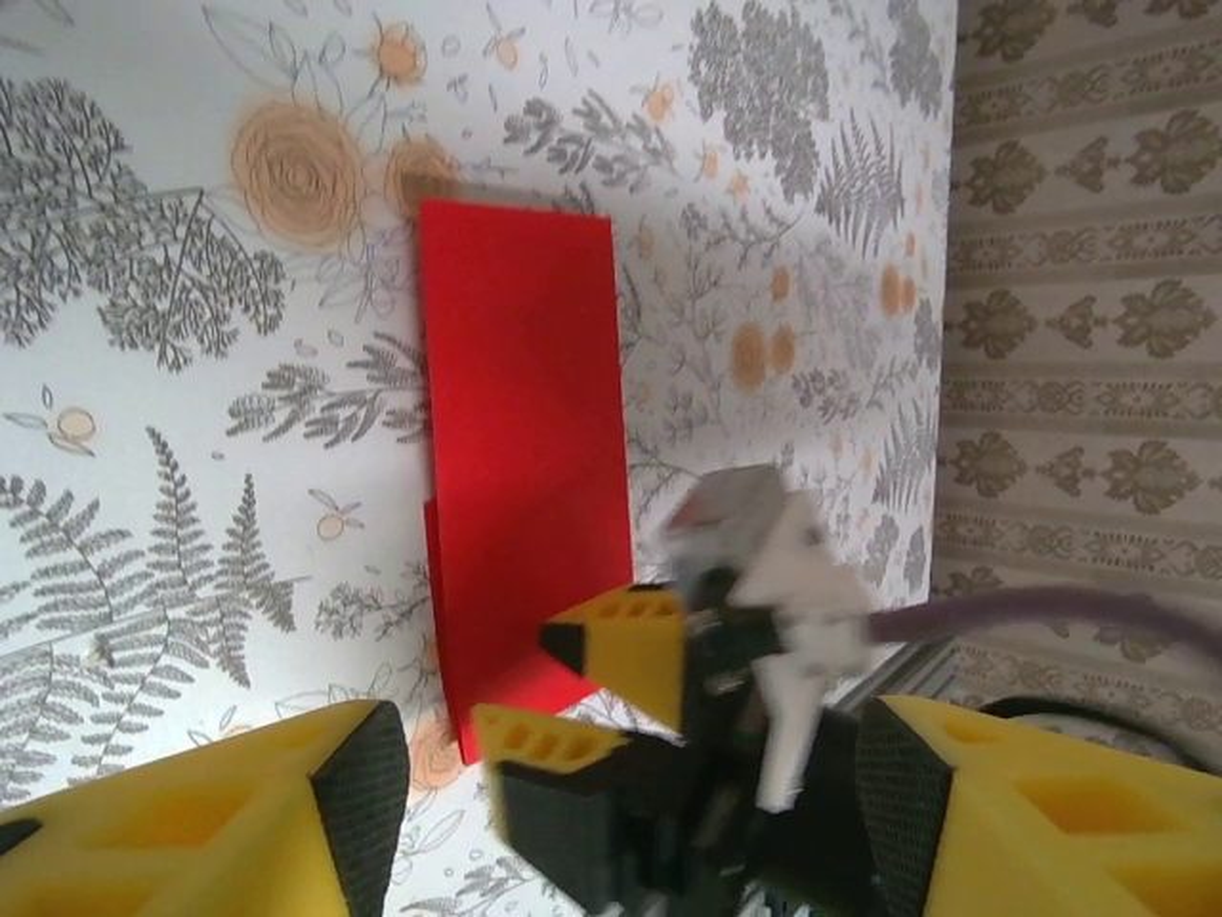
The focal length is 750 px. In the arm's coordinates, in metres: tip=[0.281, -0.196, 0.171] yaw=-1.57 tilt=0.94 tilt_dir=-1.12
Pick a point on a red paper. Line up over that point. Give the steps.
Red paper: pixel (527, 526)
Going straight down, the gripper lands at: (160, 563)
Error right in the image ≈ 0.124 m
Error up in the image ≈ -0.007 m (measured parallel to the ground, though from here the point appears above the landing spot)
Image right, in the arm's axes = (cos(yaw), sin(yaw)) = (cos(-1.57), sin(-1.57)) = (0.001, -1.000)
Image up, in the arm's axes = (-sin(yaw), cos(yaw)) = (1.000, 0.001)
Move = error right * image right + error up * image up = 0.124 * (0.001, -1.000) + (-0.007) * (1.000, 0.001) = (-0.007, -0.124) m
Target = tip + move = (0.281, -0.196) + (-0.007, -0.124) = (0.274, -0.320) m
Length of the move = sqrt((-0.007)^2 + (-0.124)^2) = 0.124 m
Lined up to begin with (within 0.02 m)? 0.124 >= 0.02, so no
